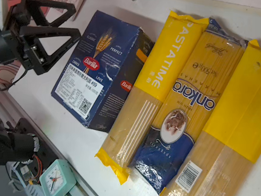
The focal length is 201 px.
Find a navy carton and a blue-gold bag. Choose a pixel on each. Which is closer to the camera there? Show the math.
Navy carton: pixel (96, 58), depth ≈ 38.8 cm
Blue-gold bag: pixel (192, 95), depth ≈ 33.0 cm
Compare the depths: 33.0 < 38.8
Closer: blue-gold bag
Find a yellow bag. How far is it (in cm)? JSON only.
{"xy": [168, 67], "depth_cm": 35.5}
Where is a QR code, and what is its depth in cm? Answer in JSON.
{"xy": [85, 106], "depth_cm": 36.8}
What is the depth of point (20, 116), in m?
0.58
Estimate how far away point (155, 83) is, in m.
0.36
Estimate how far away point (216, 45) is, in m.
0.33
